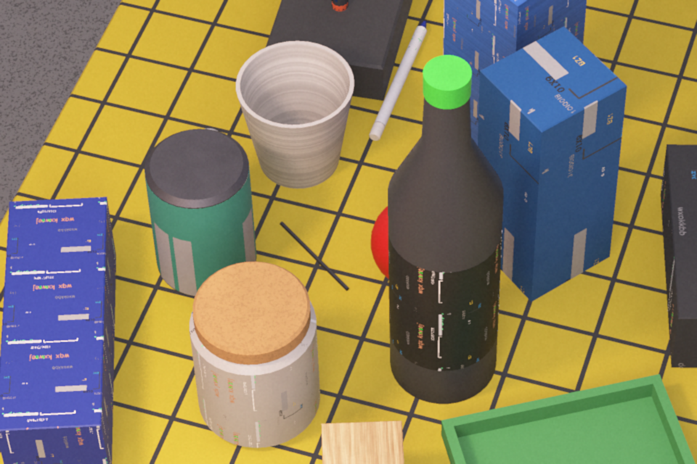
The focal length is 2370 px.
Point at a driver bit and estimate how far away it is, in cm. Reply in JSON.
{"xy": [314, 256], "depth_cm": 175.3}
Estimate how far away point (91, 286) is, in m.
1.65
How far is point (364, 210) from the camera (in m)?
1.78
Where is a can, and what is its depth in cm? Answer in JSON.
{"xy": [199, 206], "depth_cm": 165.0}
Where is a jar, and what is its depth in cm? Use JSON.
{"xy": [255, 354], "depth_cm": 156.4}
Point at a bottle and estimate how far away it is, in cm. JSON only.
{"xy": [444, 249], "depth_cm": 153.4}
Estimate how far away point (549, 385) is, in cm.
167.8
